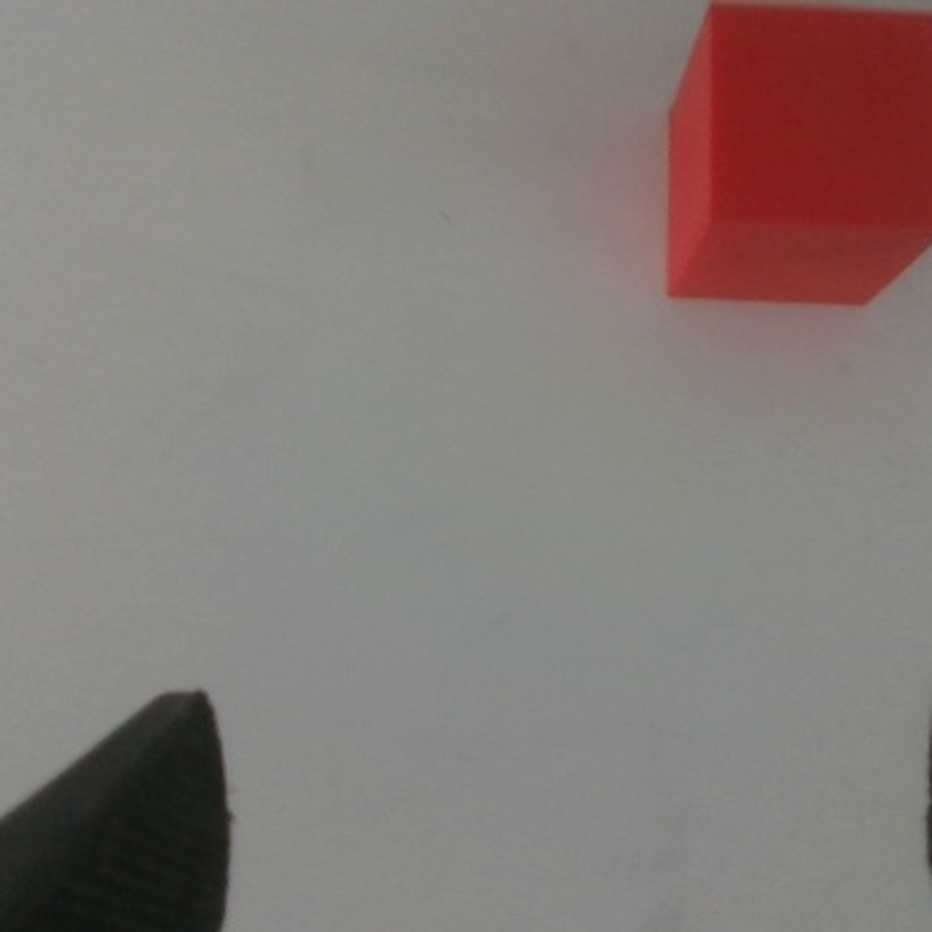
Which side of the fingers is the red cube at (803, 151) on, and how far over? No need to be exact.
0.05 m right, approximately.
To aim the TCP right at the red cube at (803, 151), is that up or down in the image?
Up, toward the red cube at (803, 151).
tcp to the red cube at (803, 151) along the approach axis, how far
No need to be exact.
About 0.14 m along the axis.
